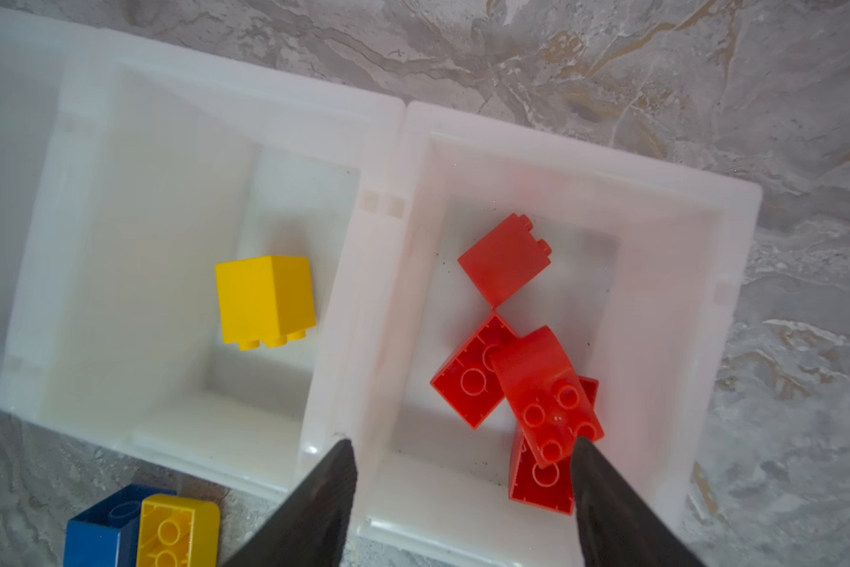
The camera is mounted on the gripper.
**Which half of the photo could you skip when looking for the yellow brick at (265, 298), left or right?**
Right.

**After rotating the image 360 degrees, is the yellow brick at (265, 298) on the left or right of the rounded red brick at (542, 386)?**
Left.

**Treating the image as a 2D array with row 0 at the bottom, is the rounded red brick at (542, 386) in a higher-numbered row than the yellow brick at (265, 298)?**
No.

